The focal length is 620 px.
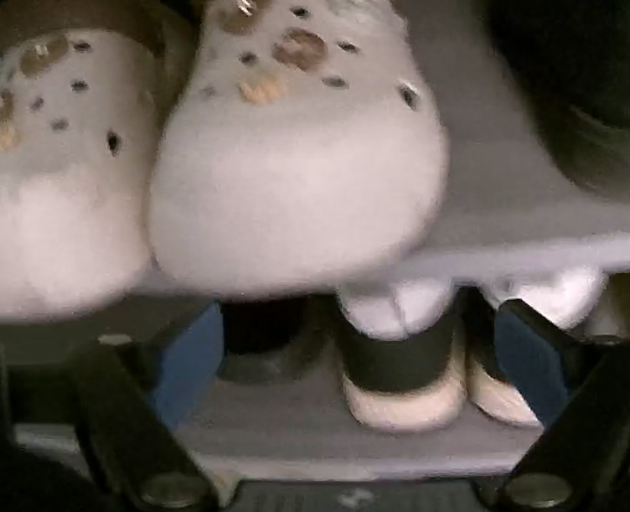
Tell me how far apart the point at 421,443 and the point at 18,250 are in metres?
0.241

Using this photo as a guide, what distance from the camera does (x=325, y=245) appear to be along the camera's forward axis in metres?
0.176

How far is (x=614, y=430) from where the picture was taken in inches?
2.62

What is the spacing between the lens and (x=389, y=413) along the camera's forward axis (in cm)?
32.0

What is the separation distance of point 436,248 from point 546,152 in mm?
63

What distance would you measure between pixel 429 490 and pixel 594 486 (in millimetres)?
18

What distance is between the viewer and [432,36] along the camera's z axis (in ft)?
1.025

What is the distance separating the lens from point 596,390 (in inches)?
3.01

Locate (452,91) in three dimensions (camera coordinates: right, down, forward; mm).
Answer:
(62, -74, 269)

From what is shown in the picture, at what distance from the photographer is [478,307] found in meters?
0.297

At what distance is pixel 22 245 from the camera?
0.564ft

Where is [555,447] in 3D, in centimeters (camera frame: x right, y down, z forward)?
(2.7, 2.2, 6.5)

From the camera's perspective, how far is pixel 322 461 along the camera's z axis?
34.0cm

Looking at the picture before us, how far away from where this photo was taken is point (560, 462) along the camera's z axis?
63 mm

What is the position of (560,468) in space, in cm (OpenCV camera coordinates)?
(2.6, 2.4, 6.1)
